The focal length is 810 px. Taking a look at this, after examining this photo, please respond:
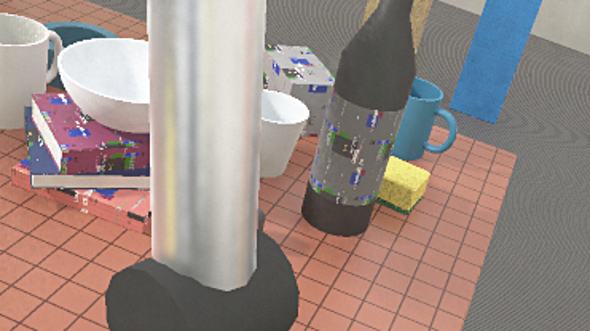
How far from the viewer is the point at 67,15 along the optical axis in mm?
1211

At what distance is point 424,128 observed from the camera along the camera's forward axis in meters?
1.02

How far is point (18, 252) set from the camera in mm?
717

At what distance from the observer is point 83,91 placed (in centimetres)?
75.9

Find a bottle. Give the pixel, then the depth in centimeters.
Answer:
(365, 105), 77.5 centimeters

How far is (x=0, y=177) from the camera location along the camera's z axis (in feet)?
2.66

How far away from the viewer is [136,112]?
76.1 centimetres

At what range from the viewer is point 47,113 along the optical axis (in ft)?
2.66

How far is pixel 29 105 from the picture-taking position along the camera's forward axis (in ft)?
2.94

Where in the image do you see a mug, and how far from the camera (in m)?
(3, 67), 0.856 m

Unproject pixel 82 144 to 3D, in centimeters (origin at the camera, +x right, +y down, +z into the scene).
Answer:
(-20.3, -2.0, 77.6)
